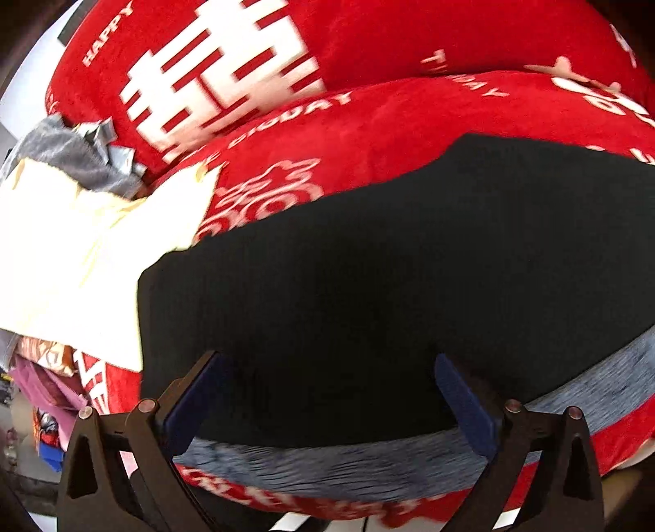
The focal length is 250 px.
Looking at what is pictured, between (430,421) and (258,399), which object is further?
(258,399)

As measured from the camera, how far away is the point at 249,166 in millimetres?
279

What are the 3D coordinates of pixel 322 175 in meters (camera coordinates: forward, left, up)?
(0.242, 0.007, 0.105)

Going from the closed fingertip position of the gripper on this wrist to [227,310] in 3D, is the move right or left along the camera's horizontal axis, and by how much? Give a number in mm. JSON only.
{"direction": "left", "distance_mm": 65}

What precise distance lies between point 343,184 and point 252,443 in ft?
0.733

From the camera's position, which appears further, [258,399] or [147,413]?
[258,399]

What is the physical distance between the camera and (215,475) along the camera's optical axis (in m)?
0.111

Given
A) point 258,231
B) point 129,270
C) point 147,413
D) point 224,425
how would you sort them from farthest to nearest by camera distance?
point 129,270
point 258,231
point 224,425
point 147,413

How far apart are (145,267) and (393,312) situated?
0.960 feet

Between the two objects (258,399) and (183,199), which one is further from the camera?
(183,199)

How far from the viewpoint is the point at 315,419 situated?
118 millimetres

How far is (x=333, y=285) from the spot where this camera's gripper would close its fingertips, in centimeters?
3.4

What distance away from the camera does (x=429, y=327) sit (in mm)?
120

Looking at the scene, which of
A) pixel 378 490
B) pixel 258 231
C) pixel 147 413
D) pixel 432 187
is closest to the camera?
pixel 147 413

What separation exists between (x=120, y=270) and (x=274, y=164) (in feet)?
0.887

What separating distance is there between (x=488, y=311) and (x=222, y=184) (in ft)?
0.985

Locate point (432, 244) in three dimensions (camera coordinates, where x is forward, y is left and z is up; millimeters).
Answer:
(134, -58, 20)

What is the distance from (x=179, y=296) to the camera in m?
0.166

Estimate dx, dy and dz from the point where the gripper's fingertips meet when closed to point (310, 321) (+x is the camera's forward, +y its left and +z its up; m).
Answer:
(0.008, 0.010, 0.011)

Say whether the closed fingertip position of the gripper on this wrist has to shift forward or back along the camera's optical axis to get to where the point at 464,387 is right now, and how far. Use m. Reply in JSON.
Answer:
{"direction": "back", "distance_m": 0.052}

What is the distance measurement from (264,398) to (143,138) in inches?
21.13

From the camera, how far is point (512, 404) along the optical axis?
6.2 cm

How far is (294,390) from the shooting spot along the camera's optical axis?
12.6 centimetres

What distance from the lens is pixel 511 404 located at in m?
0.062

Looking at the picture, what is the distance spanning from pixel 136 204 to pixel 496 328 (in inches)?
21.26

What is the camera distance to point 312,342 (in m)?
0.134

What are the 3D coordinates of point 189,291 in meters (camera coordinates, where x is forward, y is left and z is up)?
(0.165, 0.102, -0.010)
